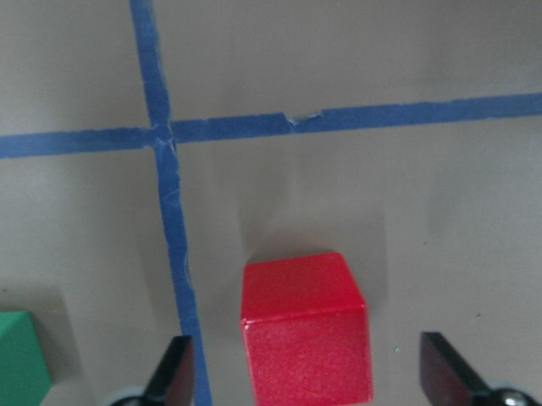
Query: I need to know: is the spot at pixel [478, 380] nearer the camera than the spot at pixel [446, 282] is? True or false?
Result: True.
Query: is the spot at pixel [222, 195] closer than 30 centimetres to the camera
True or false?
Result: True.
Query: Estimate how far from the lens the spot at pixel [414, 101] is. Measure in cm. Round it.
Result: 17
